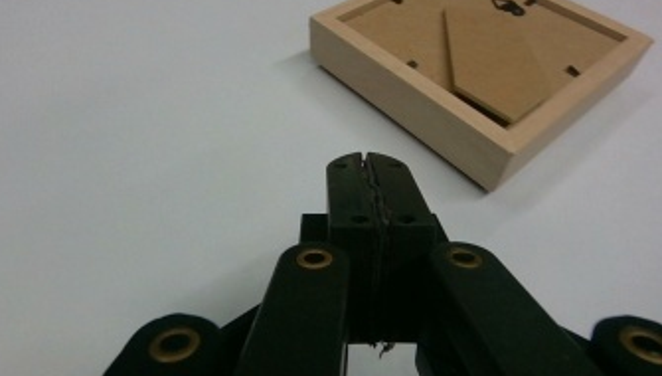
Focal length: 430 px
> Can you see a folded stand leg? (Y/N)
Y
